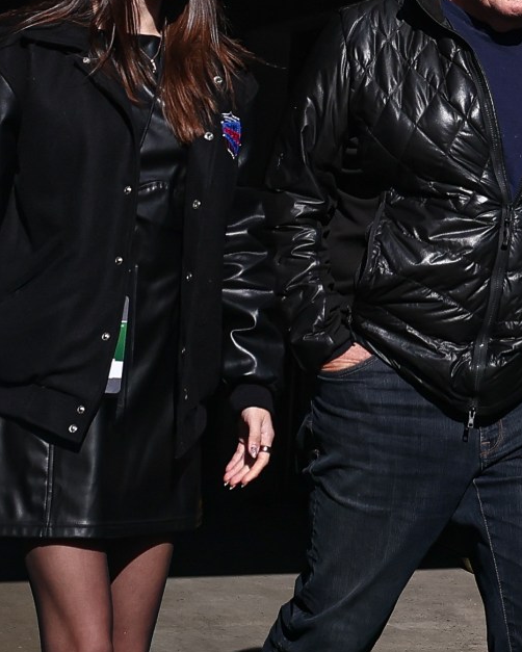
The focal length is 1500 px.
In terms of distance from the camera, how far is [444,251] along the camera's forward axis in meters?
3.09

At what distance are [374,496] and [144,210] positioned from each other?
79cm

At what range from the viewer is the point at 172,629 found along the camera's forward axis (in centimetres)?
563

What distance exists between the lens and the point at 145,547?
3055 millimetres

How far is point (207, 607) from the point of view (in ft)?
19.8

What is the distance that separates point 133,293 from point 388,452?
664mm

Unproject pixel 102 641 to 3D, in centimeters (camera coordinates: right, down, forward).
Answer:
(-30, 59, 285)

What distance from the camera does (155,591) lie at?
3087mm

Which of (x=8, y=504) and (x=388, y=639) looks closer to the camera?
(x=8, y=504)

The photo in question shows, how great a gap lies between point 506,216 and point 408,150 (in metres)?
0.25

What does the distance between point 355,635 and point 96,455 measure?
0.73 m

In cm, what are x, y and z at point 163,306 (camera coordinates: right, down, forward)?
(-19, -4, 296)

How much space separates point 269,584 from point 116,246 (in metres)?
3.91

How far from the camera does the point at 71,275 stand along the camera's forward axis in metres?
2.84

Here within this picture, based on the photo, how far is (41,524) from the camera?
2.83 meters

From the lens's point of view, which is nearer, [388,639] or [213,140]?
[213,140]

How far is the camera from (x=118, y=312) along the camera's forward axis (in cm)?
286

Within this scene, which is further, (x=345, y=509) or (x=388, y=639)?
(x=388, y=639)

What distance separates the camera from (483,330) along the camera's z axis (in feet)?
10.1

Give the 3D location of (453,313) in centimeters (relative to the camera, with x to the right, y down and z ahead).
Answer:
(40, -3, 308)

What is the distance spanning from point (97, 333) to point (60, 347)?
73 millimetres
